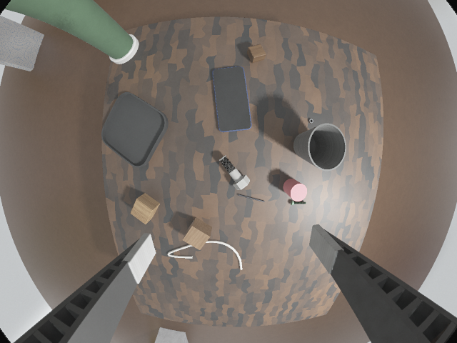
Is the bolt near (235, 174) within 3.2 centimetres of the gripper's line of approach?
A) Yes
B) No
A
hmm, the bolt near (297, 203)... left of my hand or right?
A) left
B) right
B
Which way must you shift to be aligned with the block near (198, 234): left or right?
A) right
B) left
B
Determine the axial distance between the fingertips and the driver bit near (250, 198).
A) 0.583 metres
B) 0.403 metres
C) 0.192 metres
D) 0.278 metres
D
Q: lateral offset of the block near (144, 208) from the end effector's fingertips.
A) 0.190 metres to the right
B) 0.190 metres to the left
B
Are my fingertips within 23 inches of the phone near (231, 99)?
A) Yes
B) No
A
